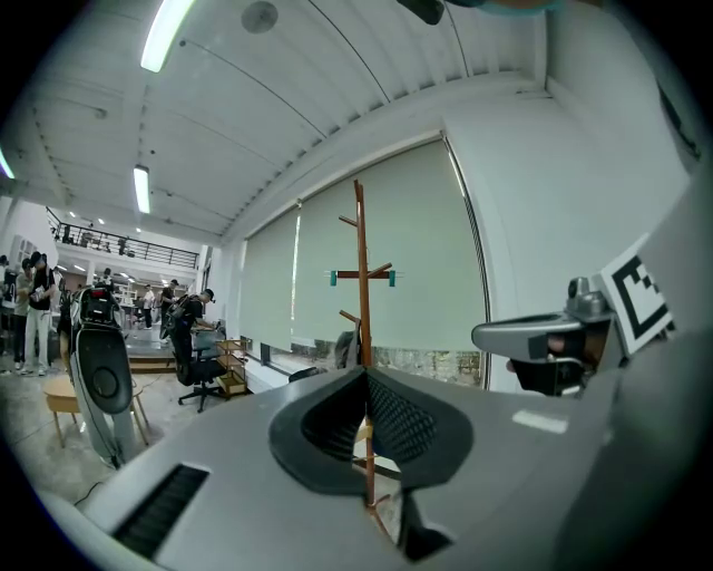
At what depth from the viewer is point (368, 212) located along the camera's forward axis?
4.523ft

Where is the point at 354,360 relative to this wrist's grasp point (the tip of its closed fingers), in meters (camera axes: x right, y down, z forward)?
(-0.023, 0.199, 0.413)

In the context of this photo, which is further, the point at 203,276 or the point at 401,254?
the point at 203,276

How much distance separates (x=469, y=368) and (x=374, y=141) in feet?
6.662

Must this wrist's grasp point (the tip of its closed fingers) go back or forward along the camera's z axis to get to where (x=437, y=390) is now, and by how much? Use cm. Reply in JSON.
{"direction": "back", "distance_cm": 4.3}

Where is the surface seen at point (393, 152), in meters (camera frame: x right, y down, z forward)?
(0.311, -1.190, 1.277)

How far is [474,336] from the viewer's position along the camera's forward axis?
0.152 metres

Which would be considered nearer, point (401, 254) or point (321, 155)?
point (401, 254)

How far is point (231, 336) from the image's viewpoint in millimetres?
2527

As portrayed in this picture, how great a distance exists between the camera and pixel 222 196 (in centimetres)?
202.1

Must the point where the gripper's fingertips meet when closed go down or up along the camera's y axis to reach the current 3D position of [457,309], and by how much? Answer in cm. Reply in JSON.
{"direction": "down", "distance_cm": 10.1}

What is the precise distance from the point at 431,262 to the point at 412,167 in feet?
2.737

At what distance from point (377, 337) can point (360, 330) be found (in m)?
0.663

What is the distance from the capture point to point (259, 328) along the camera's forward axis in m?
2.156

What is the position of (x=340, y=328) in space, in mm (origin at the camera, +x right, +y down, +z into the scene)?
(-159, 375, 1382)

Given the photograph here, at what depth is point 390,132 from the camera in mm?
1154

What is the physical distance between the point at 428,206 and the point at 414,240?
0.272 metres

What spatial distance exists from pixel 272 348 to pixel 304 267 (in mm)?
1481

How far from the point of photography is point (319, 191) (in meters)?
1.776

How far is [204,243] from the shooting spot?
9.107 ft

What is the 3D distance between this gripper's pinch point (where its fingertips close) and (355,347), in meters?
0.465

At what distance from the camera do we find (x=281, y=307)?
74.26 inches

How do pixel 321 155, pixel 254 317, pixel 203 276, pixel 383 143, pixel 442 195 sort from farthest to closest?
pixel 203 276, pixel 254 317, pixel 321 155, pixel 383 143, pixel 442 195

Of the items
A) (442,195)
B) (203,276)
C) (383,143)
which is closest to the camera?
(442,195)

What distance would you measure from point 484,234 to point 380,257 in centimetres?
71.5

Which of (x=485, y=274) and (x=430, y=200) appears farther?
(x=430, y=200)

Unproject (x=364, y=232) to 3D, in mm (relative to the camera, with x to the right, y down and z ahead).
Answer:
(22, -201, 642)
